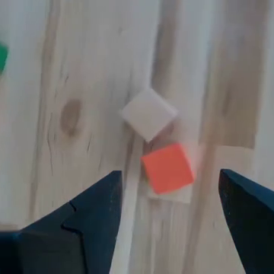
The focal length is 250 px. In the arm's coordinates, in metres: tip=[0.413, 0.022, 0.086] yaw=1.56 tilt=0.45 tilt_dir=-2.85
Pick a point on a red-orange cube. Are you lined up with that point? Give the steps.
Red-orange cube: pixel (167, 167)
Where the gripper would land: (178, 170)
Offset right in the picture ≈ -0.008 m
Offset up in the picture ≈ 0.002 m
Picture right, in the arm's axes = (cos(yaw), sin(yaw)) = (cos(1.56), sin(1.56)) = (0.011, 1.000)
Picture up, in the arm's axes = (-sin(yaw), cos(yaw)) = (-1.000, 0.011)
Move = offset right * picture right + offset up * picture up = -0.008 * (0.011, 1.000) + 0.002 * (-1.000, 0.011) = (-0.002, -0.008) m
New position = tip + move = (0.413, 0.022) + (-0.002, -0.008) = (0.411, 0.014) m
Length of the move = sqrt((-0.002)^2 + (-0.008)^2) = 0.008 m
Lined up (within 0.02 m)? 0.008 < 0.02, so yes
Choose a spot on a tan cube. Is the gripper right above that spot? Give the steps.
Tan cube: pixel (147, 113)
Where the gripper would land: (178, 170)
Offset right in the picture ≈ -0.022 m
Offset up in the picture ≈ 0.040 m
Picture right, in the arm's axes = (cos(yaw), sin(yaw)) = (cos(1.56), sin(1.56)) = (0.011, 1.000)
Picture up, in the arm's axes = (-sin(yaw), cos(yaw)) = (-1.000, 0.011)
Move = offset right * picture right + offset up * picture up = -0.022 * (0.011, 1.000) + 0.040 * (-1.000, 0.011) = (-0.040, -0.022) m
New position = tip + move = (0.413, 0.022) + (-0.040, -0.022) = (0.373, 0.000) m
Length of the move = sqrt((-0.040)^2 + (-0.022)^2) = 0.046 m
Lined up (within 0.02 m)? 0.046 >= 0.02, so no
